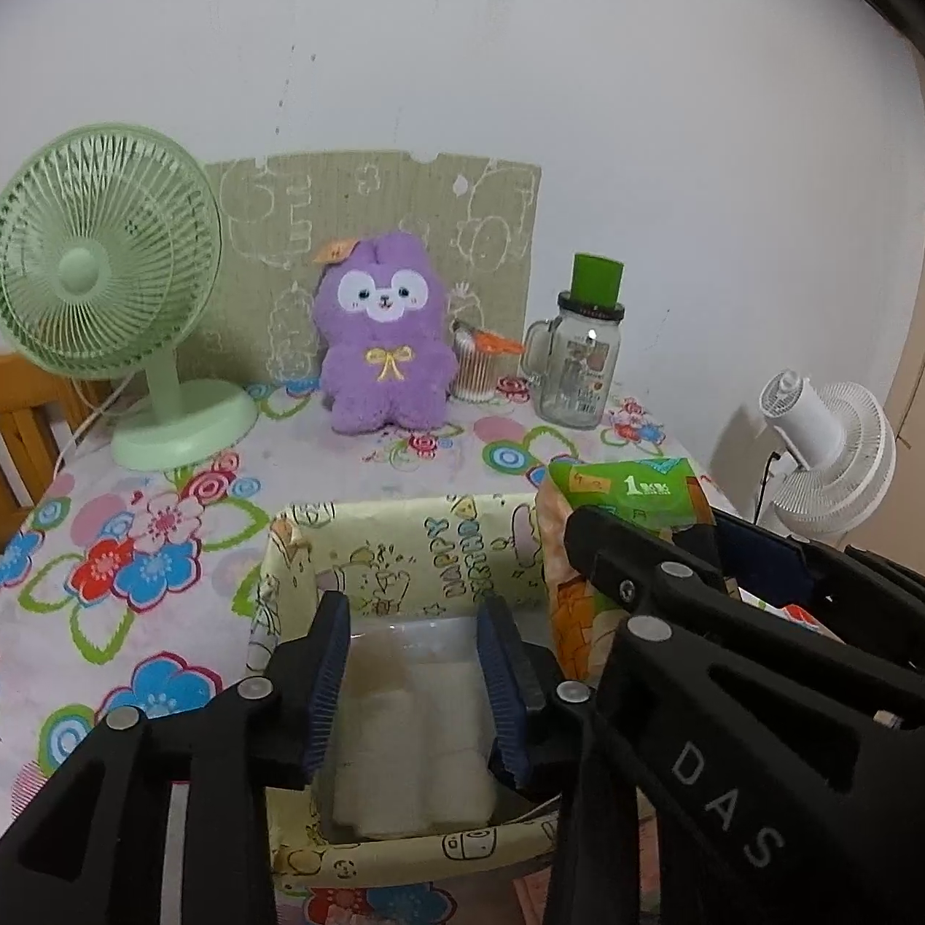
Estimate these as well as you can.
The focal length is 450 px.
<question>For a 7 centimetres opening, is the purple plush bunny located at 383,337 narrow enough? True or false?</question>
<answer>False.</answer>
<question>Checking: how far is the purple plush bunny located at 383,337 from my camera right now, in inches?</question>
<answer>16 inches.</answer>
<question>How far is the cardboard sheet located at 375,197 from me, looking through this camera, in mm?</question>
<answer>425 millimetres.</answer>
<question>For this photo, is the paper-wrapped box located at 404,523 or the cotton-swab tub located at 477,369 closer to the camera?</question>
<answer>The paper-wrapped box.</answer>
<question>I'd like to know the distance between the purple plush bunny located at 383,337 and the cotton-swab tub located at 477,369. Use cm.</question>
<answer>12 centimetres.</answer>
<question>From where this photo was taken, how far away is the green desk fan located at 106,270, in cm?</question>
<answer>24 centimetres.</answer>
